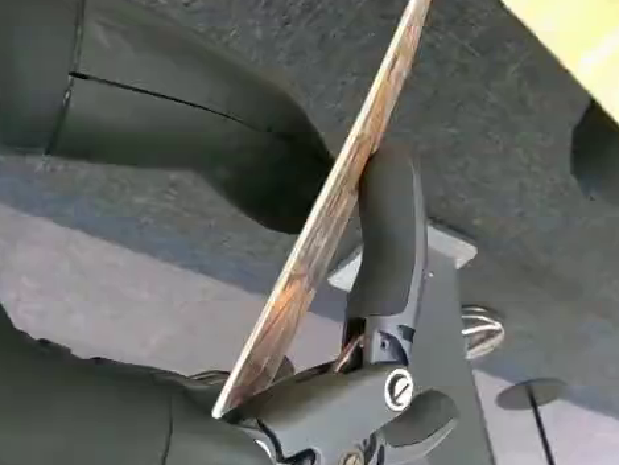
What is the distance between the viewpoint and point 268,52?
1.067m

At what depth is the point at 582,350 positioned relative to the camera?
2046mm

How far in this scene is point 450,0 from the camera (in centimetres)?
101.3

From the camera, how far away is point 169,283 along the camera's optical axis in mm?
1571

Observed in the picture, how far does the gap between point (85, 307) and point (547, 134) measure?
4.237 ft

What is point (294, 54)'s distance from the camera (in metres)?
1.076

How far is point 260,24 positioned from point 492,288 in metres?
1.069

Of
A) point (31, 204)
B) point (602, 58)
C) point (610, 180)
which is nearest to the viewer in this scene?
point (602, 58)

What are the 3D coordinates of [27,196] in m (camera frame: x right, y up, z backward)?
(-0.624, 0.079, -1.299)

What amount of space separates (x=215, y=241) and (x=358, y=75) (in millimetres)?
570

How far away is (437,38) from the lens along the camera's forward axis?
1.068 metres

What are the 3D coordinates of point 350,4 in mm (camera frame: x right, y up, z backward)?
(72, 394, -1008)

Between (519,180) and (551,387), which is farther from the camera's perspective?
(551,387)

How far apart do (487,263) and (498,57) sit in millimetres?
664

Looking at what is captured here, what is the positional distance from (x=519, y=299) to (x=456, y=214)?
19.54 inches

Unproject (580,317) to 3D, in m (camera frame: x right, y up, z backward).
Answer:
(0.908, -0.286, -1.856)

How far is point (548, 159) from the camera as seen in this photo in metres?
1.307

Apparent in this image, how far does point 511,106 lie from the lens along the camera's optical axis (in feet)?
3.905

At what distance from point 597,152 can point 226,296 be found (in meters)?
1.190

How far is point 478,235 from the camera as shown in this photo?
1497mm

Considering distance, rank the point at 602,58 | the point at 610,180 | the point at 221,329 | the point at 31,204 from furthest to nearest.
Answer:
the point at 221,329 > the point at 31,204 > the point at 610,180 > the point at 602,58

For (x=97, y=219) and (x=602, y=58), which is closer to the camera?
(x=602, y=58)

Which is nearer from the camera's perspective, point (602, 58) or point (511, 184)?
point (602, 58)
